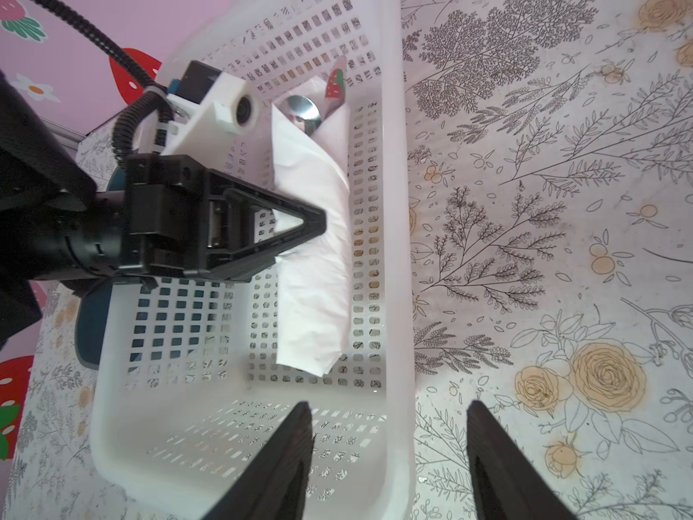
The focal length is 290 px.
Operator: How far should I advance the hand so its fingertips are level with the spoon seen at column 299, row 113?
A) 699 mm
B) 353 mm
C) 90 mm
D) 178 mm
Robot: D
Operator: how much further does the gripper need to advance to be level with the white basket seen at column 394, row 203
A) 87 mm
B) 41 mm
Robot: A
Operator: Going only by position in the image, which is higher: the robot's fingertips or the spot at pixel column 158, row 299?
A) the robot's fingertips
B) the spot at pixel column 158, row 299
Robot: B
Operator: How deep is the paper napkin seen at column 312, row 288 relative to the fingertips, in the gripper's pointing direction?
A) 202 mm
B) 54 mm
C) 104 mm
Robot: C
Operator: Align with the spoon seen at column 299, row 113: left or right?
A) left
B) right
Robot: A
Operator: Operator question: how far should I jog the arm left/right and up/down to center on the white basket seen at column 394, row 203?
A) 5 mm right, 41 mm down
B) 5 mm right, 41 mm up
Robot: B
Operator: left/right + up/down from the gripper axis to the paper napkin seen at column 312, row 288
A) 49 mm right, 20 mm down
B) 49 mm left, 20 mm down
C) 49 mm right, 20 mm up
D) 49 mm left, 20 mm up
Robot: B
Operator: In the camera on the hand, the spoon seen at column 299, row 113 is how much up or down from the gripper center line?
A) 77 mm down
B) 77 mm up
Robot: B
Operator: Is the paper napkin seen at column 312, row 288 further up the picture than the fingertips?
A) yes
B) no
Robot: A
